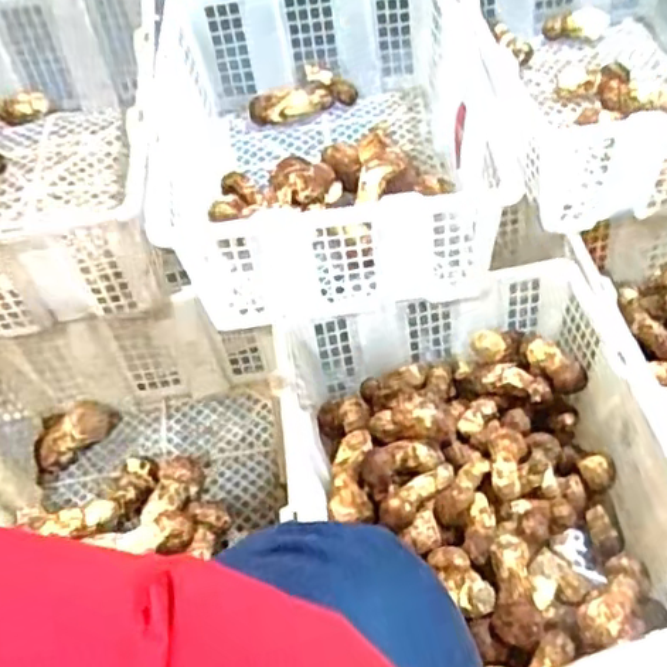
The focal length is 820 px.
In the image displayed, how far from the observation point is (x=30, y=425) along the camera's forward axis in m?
1.051

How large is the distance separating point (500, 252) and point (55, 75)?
64.4cm

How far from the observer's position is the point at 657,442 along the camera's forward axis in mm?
753

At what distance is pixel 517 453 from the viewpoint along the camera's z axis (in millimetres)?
836

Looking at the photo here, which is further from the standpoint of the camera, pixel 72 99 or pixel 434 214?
pixel 72 99

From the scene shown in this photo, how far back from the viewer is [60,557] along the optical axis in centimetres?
31.2

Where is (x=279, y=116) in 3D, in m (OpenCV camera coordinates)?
(-0.070, -0.287, 1.097)

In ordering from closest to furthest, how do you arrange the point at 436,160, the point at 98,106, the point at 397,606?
1. the point at 397,606
2. the point at 436,160
3. the point at 98,106

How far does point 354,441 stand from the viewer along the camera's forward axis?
0.834 meters

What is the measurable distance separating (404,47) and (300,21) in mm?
143

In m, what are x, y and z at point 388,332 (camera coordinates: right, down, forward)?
(0.064, -0.001, 0.936)

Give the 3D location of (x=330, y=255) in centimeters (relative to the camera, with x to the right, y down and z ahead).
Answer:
(-0.2, -7.7, 81.4)

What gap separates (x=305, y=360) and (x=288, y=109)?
1.151 ft

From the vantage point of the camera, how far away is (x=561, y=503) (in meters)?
0.824

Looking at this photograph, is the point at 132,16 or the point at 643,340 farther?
the point at 132,16

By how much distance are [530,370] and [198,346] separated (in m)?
0.392

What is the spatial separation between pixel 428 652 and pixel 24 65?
1.034 m

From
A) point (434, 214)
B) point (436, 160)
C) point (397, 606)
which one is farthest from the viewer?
point (436, 160)

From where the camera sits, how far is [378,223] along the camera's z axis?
30.70 inches

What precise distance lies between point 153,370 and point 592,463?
0.527m

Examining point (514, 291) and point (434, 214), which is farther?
point (514, 291)

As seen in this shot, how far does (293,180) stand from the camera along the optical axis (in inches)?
37.29

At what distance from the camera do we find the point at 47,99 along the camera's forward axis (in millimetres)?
1172
